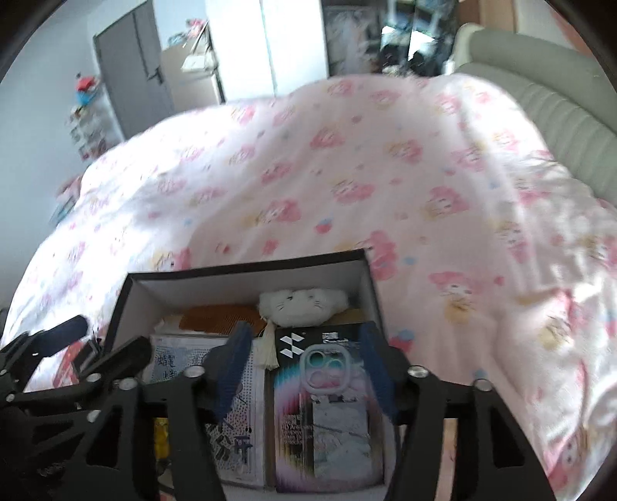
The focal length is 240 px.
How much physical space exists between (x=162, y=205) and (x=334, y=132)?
456mm

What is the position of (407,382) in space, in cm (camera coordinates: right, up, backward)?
(3.6, -4.2, -7.1)

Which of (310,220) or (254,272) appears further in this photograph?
(310,220)

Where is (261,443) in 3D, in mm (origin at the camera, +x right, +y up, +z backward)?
(-41, -171, -176)

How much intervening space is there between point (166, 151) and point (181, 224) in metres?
0.430

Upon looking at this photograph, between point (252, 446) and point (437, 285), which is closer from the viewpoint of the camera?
point (252, 446)

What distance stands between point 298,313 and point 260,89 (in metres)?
1.728

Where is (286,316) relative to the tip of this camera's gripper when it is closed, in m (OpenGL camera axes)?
(-0.020, -0.018, -0.113)

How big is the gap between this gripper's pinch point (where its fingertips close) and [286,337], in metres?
0.121

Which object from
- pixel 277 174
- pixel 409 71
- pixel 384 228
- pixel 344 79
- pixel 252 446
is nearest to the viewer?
pixel 252 446

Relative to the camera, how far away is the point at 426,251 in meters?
0.325

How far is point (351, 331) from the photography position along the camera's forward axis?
0.784ft

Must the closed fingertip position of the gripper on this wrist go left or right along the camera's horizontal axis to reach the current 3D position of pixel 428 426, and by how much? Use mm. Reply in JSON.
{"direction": "right", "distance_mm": 34}

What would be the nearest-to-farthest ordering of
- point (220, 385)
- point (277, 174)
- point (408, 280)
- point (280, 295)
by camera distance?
1. point (220, 385)
2. point (280, 295)
3. point (408, 280)
4. point (277, 174)

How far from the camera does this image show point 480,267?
0.274 m

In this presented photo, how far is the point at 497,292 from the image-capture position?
0.241 metres

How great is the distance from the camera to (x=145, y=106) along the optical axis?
1.629 meters

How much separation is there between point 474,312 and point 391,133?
1.554ft

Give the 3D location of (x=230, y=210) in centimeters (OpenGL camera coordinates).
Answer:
(-13.9, 9.9, -42.4)

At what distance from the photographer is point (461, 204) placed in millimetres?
348

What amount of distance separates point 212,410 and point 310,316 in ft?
0.600

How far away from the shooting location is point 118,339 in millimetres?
207

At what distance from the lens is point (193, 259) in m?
0.362

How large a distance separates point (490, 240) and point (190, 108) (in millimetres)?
2118

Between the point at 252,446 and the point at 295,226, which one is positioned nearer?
the point at 252,446

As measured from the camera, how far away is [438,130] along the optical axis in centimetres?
44.8

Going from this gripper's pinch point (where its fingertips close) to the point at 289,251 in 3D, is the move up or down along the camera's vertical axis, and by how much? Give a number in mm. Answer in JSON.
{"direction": "up", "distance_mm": 55}
